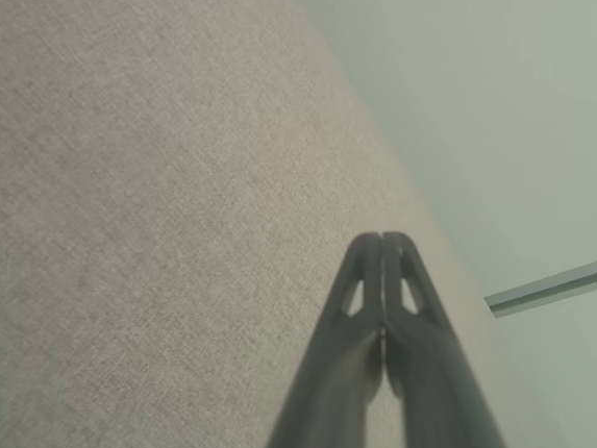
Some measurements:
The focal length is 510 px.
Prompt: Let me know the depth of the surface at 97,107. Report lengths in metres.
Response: Depth: 0.215 m.

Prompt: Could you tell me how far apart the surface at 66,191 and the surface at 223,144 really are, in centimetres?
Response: Straight line: 9.0 cm.

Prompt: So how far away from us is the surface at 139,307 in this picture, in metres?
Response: 0.199 m or so.

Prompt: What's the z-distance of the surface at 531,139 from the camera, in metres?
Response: Somewhere near 0.780 m.

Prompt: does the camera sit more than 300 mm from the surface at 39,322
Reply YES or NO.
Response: NO

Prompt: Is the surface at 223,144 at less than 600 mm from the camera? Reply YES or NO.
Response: YES

